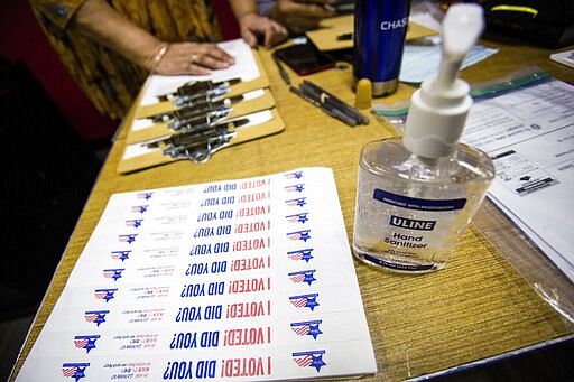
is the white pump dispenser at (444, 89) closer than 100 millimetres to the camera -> no
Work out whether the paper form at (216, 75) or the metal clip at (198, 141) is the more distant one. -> the paper form
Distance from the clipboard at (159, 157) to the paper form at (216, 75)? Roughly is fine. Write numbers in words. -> one hundred ninety-nine millimetres
